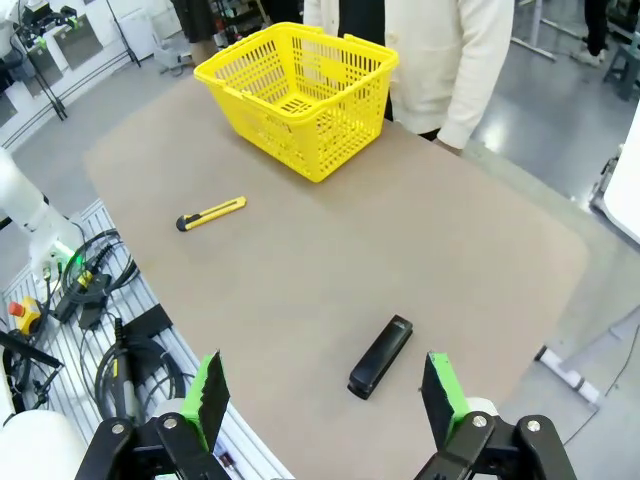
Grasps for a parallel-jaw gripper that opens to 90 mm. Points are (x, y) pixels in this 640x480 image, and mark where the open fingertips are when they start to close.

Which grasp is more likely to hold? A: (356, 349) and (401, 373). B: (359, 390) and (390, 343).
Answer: A

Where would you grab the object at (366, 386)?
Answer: [[364, 347], [397, 369]]

